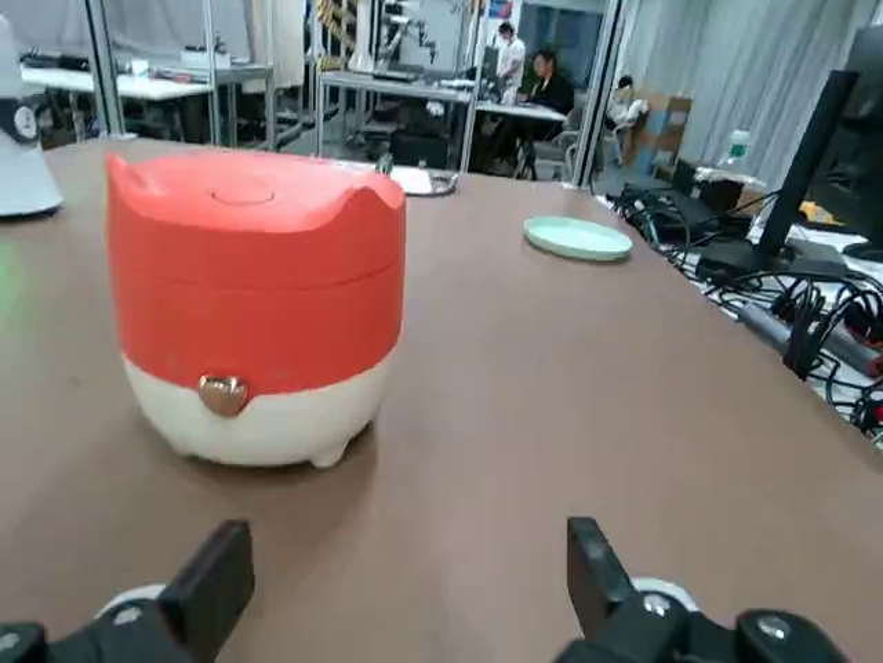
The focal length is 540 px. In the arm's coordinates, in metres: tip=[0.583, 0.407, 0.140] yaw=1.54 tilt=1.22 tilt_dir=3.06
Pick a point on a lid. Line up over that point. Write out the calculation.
Lid: at (218, 220)
Spot straight below the gripper: below the picture
Offset right in the picture ≈ -0.104 m
Offset up in the picture ≈ 0.136 m
Picture right, in the arm's axes = (cos(yaw), sin(yaw)) = (cos(1.54), sin(1.54)) = (0.031, 1.000)
Picture up, in the arm's axes = (-sin(yaw), cos(yaw)) = (-1.000, 0.031)
Move = offset right × picture right + offset up × picture up = -0.104 × (0.031, 1.000) + 0.136 × (-1.000, 0.031) = (-0.139, -0.100) m
New position = tip + move = (0.583, 0.407) + (-0.139, -0.100) = (0.444, 0.307) m
Distance to move = √((-0.139)² + (-0.100)²) = 0.171 m
Already lined up (within 0.02 m)? 0.171 ≥ 0.02, so no
